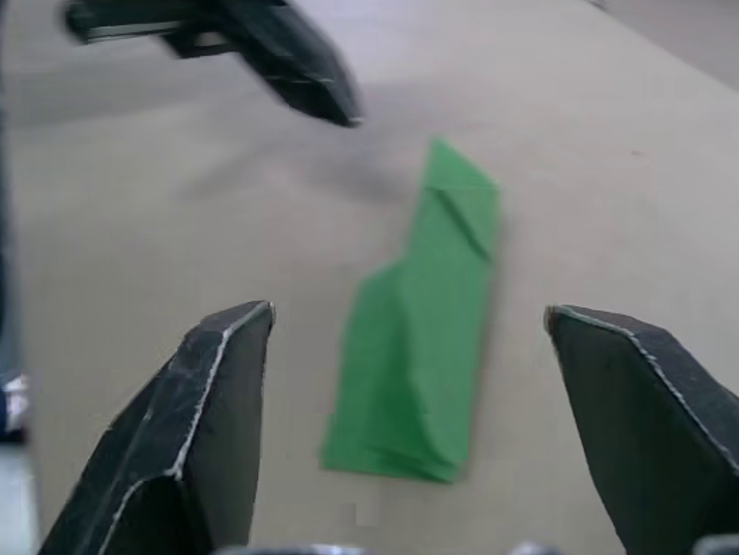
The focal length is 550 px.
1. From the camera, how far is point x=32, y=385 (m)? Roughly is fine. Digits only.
0.18
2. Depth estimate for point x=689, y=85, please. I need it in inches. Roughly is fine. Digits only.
13
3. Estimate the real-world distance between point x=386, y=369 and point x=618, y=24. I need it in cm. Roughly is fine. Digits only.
33
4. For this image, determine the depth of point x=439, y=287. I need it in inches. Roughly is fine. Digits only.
8
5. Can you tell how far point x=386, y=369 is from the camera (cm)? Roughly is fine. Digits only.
18
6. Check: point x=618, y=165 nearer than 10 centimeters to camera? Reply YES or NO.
NO
